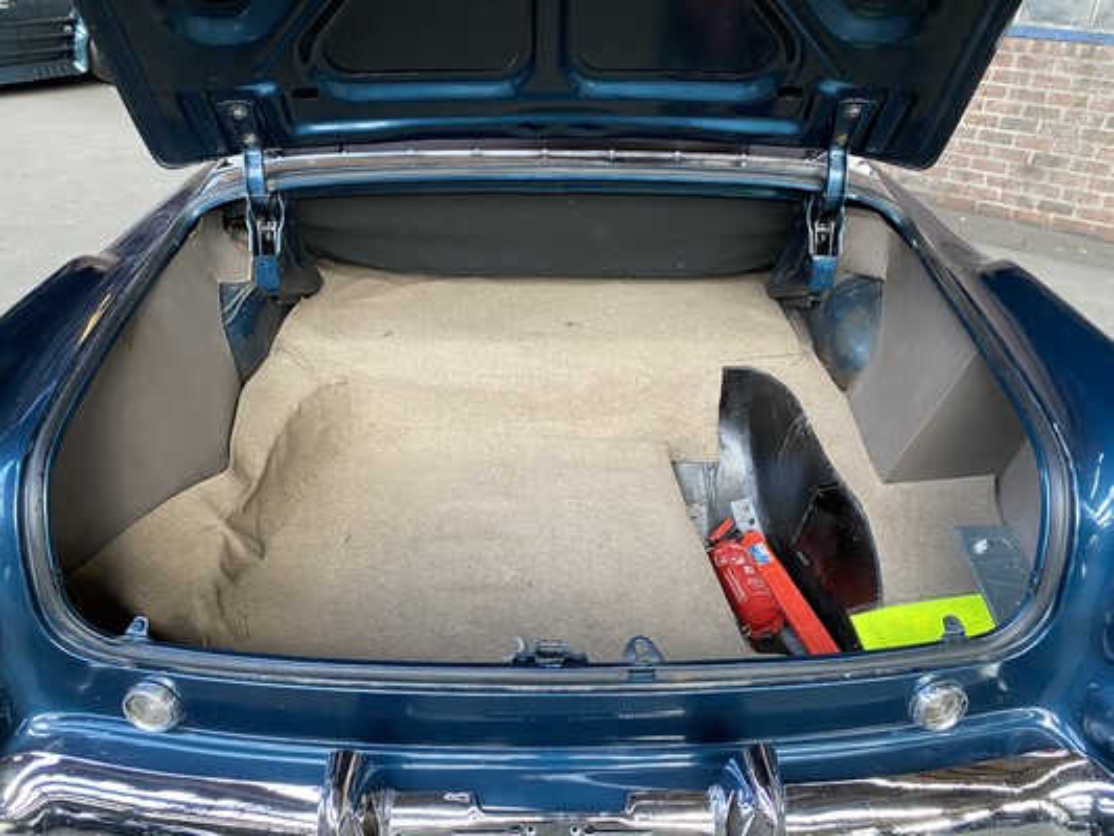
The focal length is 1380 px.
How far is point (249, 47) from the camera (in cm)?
186.7
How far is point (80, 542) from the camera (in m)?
1.789
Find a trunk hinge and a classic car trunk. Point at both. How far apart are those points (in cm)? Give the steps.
Trunk hinge: pixel (820, 220), depth ≈ 224.1 cm
Classic car trunk: pixel (527, 437), depth ≈ 230.5 cm
Gap across the image ≈ 59.4 cm
Depth gap = 230.5 − 224.1 = 6.4 cm
Straight-line distance = √(gap across the image² + depth gap²) = √(59.4² + 6.4²) = 59.7 cm
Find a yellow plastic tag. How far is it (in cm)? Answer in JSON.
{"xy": [920, 621], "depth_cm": 183.1}
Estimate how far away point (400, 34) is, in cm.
189.5
